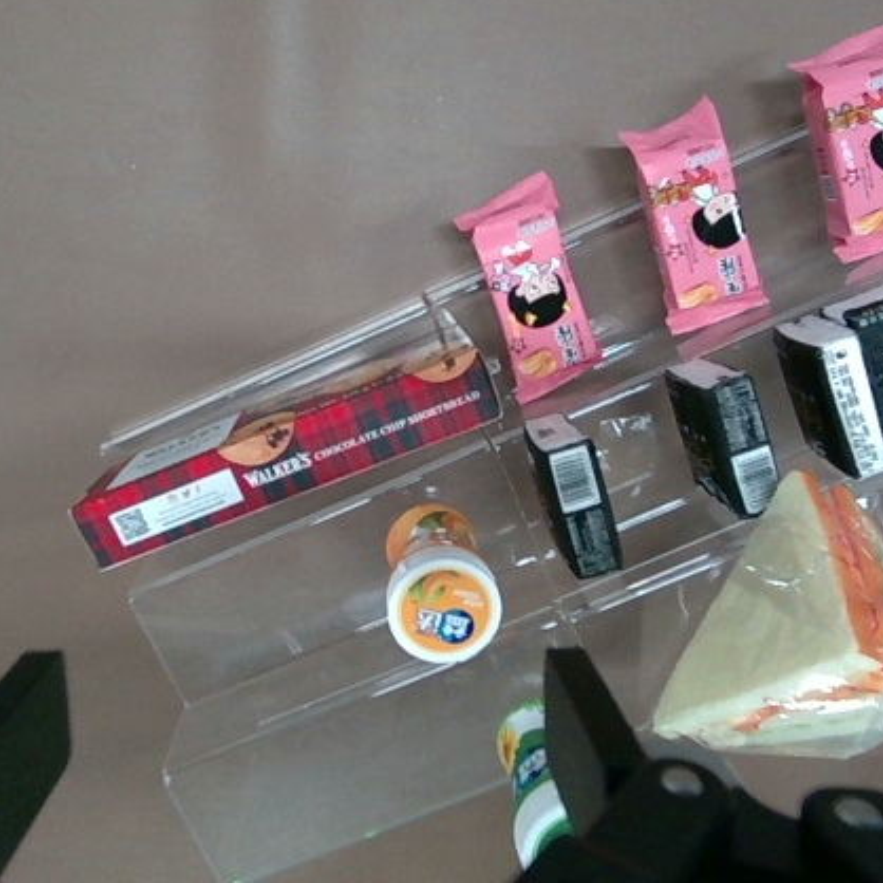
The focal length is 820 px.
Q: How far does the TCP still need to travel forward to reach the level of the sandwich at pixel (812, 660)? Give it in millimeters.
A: About 156 millimeters.
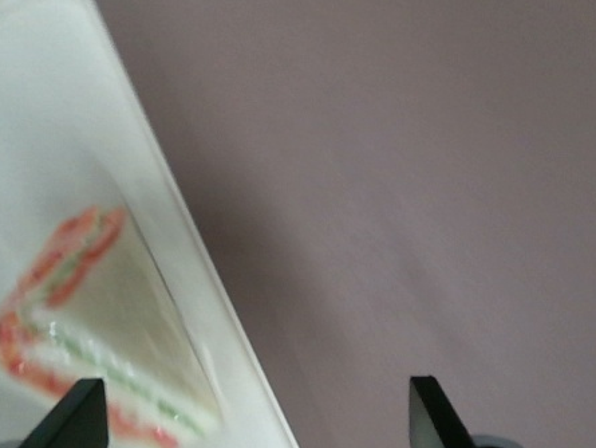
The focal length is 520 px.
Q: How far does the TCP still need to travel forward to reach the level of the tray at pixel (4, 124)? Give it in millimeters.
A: About 161 millimeters.
